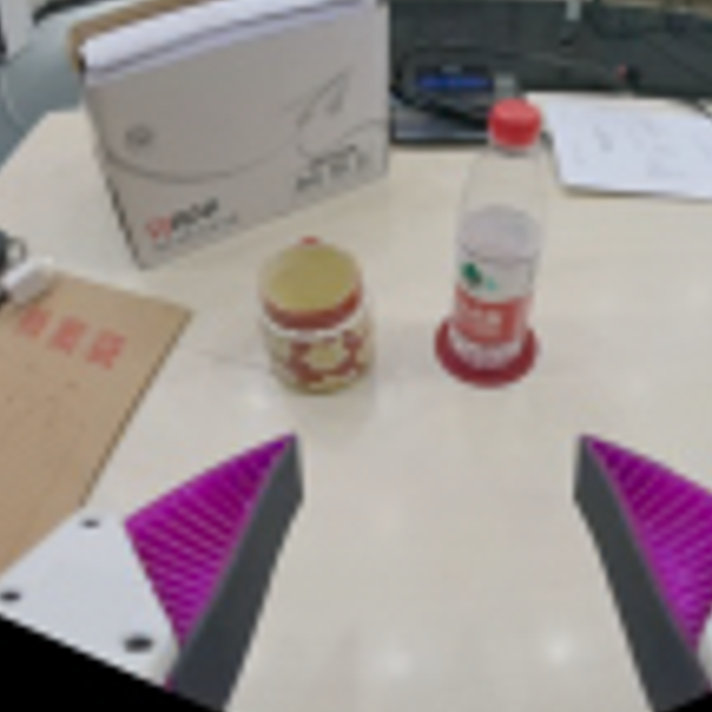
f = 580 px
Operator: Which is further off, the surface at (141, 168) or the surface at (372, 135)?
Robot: the surface at (372, 135)
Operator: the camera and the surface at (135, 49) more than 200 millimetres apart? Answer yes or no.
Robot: yes
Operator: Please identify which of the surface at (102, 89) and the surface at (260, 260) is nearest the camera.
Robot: the surface at (102, 89)
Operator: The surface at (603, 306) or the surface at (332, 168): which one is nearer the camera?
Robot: the surface at (603, 306)
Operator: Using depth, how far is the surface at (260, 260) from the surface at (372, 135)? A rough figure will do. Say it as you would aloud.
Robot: one hundred eighty-six millimetres
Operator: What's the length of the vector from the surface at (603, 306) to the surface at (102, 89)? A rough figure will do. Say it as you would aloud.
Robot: five hundred one millimetres
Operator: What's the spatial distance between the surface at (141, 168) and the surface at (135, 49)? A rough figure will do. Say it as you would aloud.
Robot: one hundred twelve millimetres
